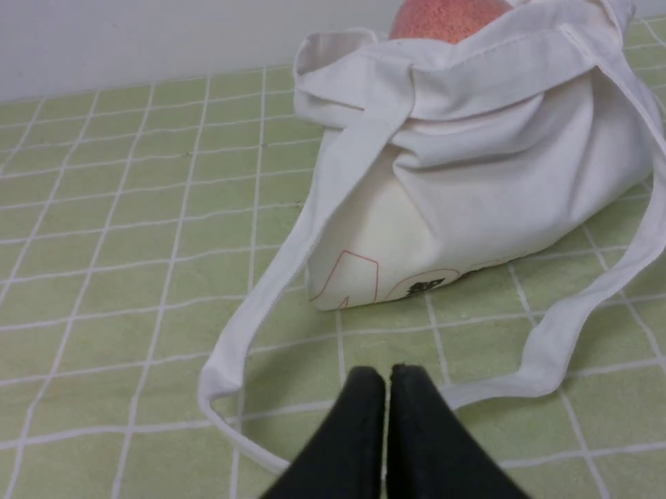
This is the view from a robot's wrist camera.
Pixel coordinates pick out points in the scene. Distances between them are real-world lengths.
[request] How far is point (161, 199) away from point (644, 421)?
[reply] approx. 309 mm
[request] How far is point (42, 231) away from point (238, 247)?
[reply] approx. 129 mm
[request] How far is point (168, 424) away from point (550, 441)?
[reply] approx. 164 mm
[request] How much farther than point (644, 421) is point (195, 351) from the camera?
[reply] approx. 58 mm
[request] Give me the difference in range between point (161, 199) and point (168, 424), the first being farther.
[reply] approx. 136 mm
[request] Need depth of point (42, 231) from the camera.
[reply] approx. 404 mm
